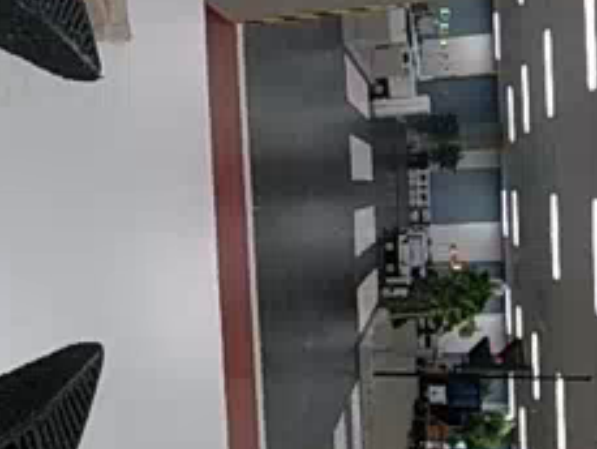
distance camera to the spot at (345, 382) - 5.79 metres
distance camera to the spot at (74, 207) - 0.42 metres
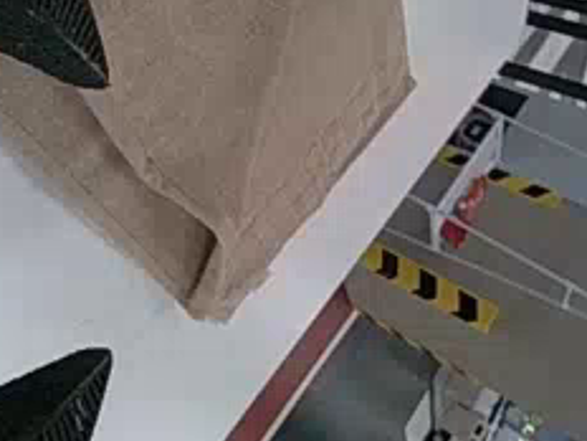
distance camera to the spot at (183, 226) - 0.41 metres
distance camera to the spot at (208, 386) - 0.55 metres
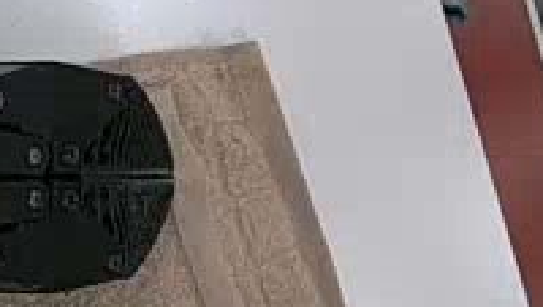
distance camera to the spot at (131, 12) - 0.23 metres
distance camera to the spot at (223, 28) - 0.26 metres
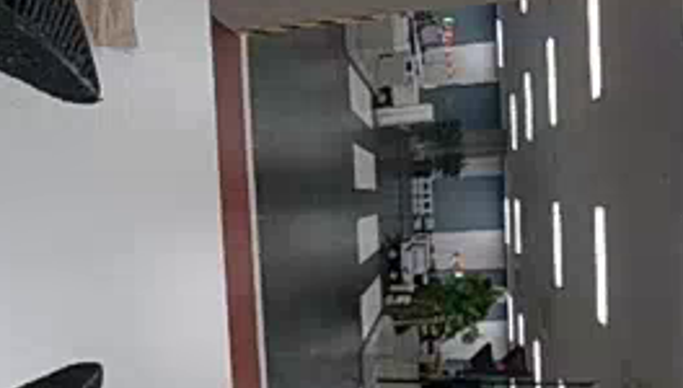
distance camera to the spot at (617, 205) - 5.60 metres
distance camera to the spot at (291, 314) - 3.82 metres
